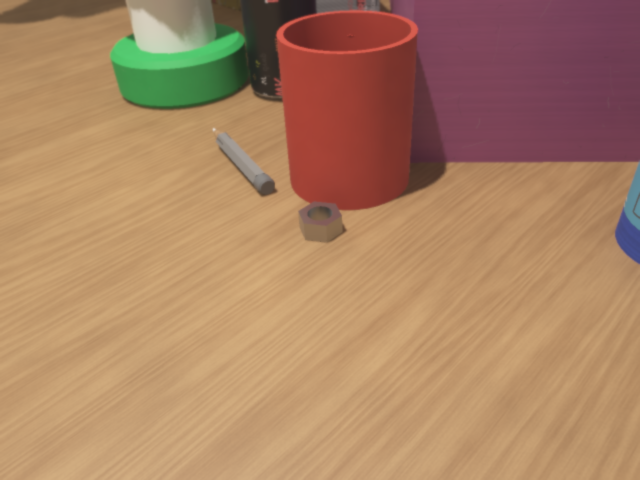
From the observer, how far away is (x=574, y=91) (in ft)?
0.94

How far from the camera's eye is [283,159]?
331 millimetres

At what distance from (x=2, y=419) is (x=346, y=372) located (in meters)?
0.12

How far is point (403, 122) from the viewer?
0.878 ft

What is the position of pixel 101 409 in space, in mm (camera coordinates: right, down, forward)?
(-77, 60, 193)

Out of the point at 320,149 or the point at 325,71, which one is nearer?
the point at 325,71

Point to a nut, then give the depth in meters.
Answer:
(323, 227), 0.258 meters

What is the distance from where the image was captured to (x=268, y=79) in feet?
1.28

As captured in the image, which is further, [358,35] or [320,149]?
[358,35]

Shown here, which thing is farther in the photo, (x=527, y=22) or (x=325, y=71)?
(x=527, y=22)

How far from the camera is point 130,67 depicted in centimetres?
38.4

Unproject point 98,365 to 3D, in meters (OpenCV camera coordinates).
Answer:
(-0.085, 0.048, 0.209)

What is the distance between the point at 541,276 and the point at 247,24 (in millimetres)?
260

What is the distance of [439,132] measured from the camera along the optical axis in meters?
0.31

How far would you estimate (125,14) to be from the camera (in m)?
0.62

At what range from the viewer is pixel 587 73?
28.1 centimetres

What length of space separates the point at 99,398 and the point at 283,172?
166 millimetres

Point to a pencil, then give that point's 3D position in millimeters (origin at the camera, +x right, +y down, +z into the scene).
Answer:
(245, 163), at (-42, -44, 310)

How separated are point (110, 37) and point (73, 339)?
0.42 m
